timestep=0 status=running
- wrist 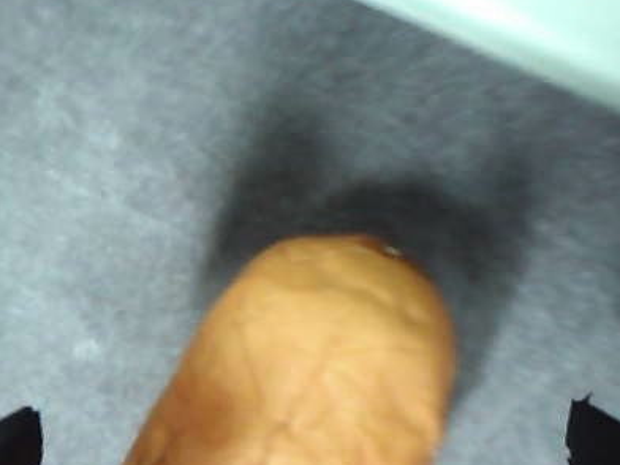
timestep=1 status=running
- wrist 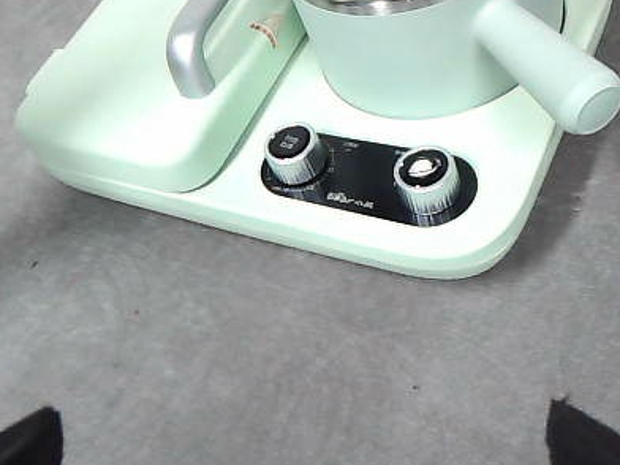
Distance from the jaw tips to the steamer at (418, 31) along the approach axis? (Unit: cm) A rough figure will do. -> approximately 28 centimetres
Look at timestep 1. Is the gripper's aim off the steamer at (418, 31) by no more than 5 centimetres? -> no
